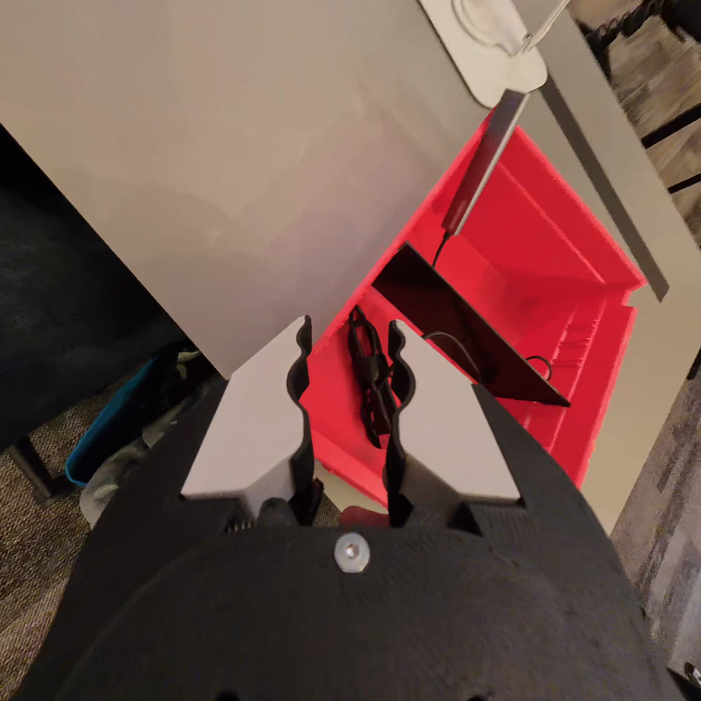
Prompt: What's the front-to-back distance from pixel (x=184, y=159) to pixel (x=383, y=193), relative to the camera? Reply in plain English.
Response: The range offset of pixel (x=383, y=193) beyond pixel (x=184, y=159) is 67 mm.

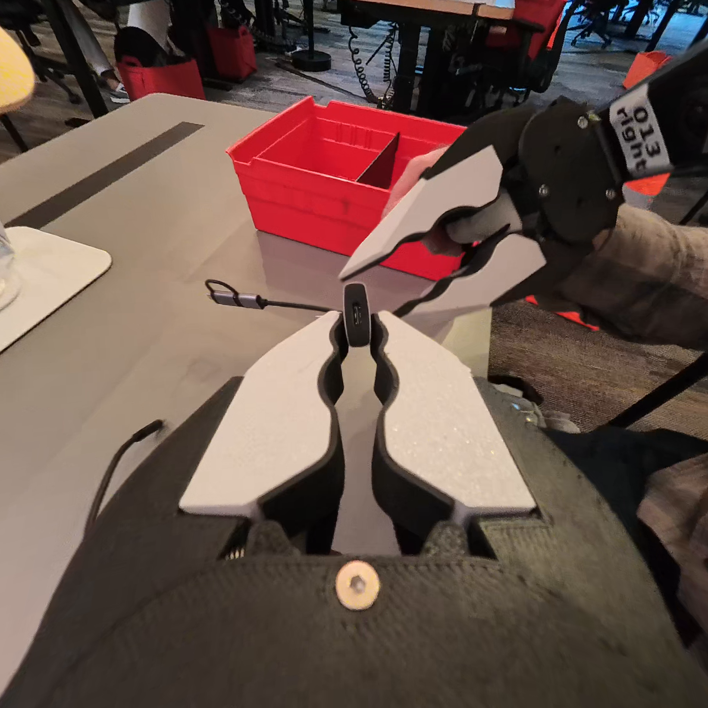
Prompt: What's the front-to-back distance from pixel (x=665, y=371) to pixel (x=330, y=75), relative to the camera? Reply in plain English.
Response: The range offset of pixel (x=330, y=75) beyond pixel (x=665, y=371) is 1877 mm.

